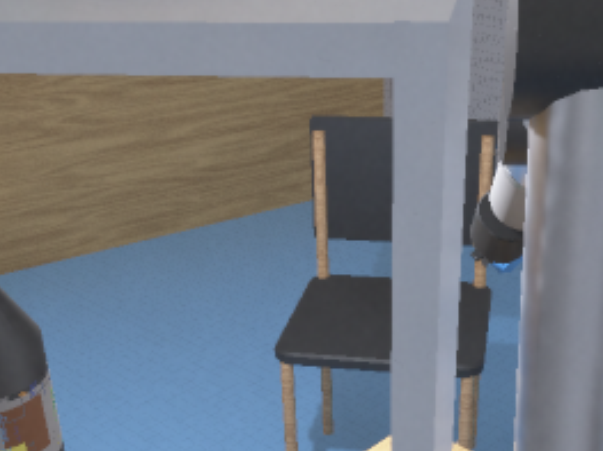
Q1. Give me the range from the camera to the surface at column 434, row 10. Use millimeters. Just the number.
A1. 261

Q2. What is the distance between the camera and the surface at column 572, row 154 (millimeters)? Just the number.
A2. 481

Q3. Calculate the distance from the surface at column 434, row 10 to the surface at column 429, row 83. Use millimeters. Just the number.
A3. 25

